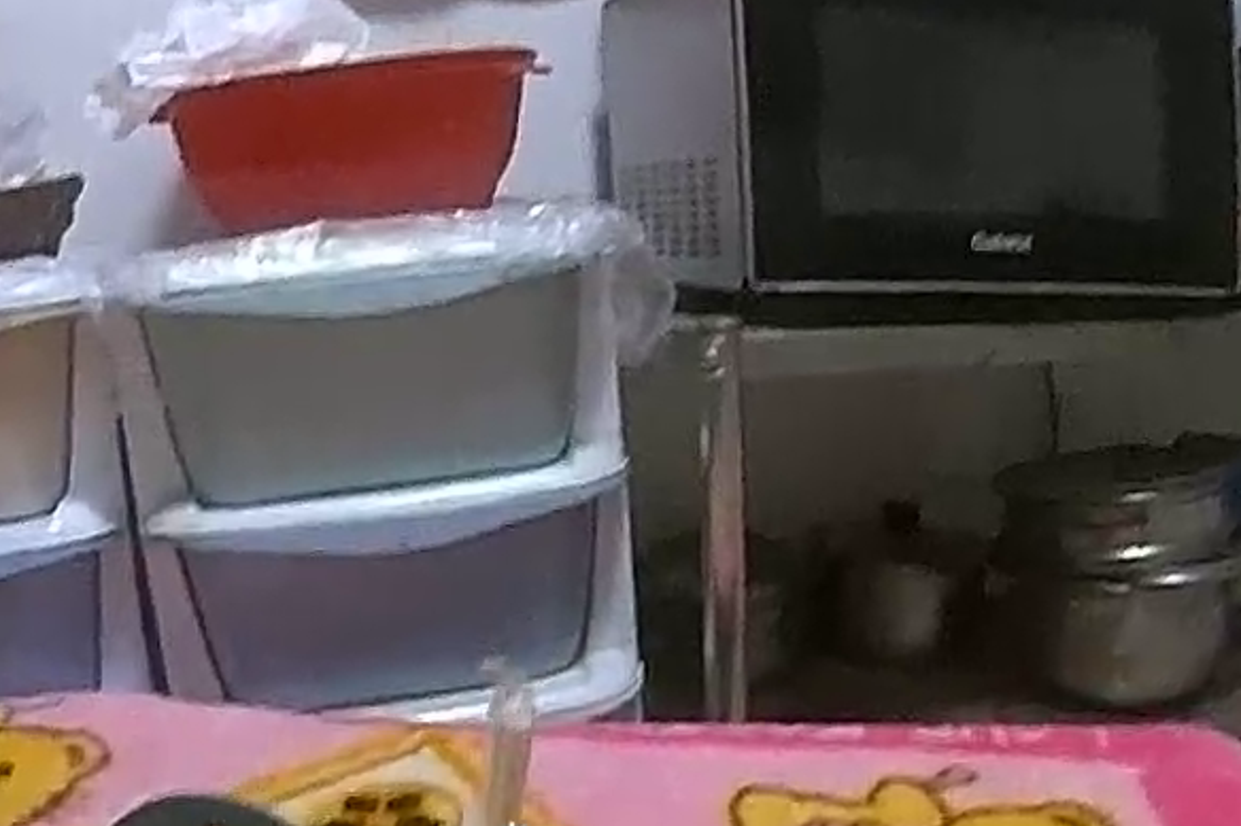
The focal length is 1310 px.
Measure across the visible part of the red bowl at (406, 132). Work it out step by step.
Real span ≈ 24.1 cm
Edge pixels: (184, 159), (518, 120)
Apparent span = √((518 - 184)² + (159 - 120)²) = 336 px
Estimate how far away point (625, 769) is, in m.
0.718
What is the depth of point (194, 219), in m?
1.121
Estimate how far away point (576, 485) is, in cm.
89.1
